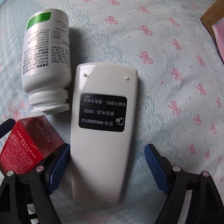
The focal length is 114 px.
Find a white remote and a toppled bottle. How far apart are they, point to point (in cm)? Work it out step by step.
White remote: at (105, 128), depth ≈ 9.5 cm
Toppled bottle: at (46, 64), depth ≈ 7.0 cm
Difference in the image plane ≈ 6.7 cm
Depth difference = 9.5 - 7.0 = 2.5 cm
Total distance = √(difference in the image plane² + depth difference²) = √(6.7² + 2.5²) = 7.2 cm
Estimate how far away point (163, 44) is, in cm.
9.6
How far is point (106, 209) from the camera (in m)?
0.122
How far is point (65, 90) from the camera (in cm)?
9.2
